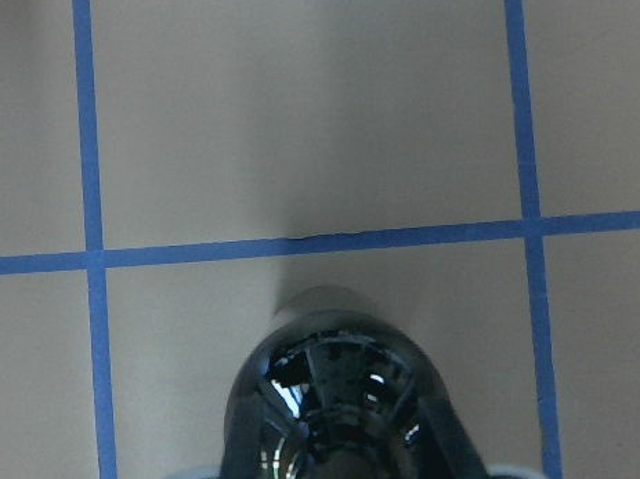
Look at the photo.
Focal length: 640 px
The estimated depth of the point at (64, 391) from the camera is 0.35 m.
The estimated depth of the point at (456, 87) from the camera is 0.35 m.
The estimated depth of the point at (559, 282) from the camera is 0.35 m.
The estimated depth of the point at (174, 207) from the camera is 0.35 m.
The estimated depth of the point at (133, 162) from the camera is 0.35 m.
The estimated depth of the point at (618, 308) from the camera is 0.35 m.
